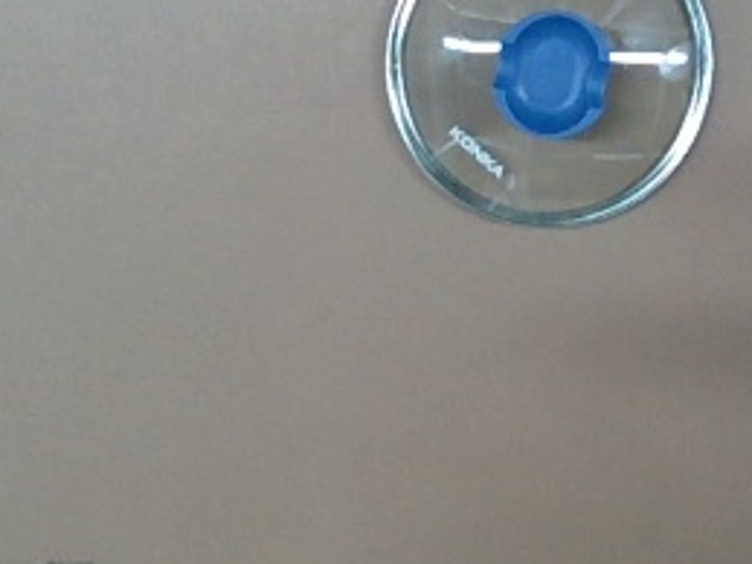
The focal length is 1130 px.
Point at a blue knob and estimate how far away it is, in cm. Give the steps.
Pixel: (556, 56)
Edges: (551, 13), (551, 138)
Size in the image = 138 - 13 = 125 px
Real size ≈ 6.1 cm
Depth = focal length · real size / size in the image = 1130 · 6.1 / 125 = 55.1 cm
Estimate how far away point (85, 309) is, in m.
0.622
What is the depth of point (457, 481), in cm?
64.3
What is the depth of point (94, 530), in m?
0.645
